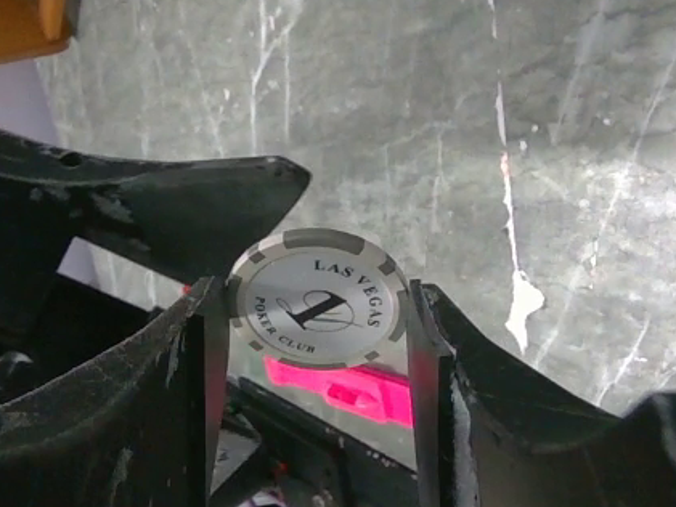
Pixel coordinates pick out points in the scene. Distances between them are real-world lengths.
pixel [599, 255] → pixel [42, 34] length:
44.5 cm
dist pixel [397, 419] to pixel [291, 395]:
11.7 cm
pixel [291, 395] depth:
47.6 cm
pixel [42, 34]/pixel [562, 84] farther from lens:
pixel [42, 34]
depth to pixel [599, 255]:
25.3 cm
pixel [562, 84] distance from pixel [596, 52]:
1.7 cm
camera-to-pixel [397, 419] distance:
37.7 cm
